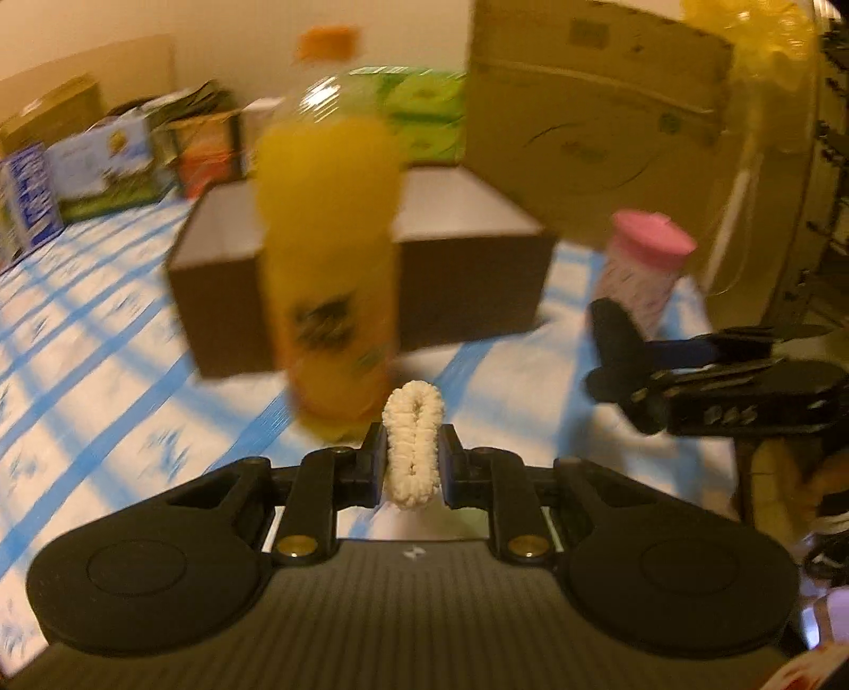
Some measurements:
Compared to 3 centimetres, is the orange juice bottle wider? yep
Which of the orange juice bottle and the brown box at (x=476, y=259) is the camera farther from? the brown box
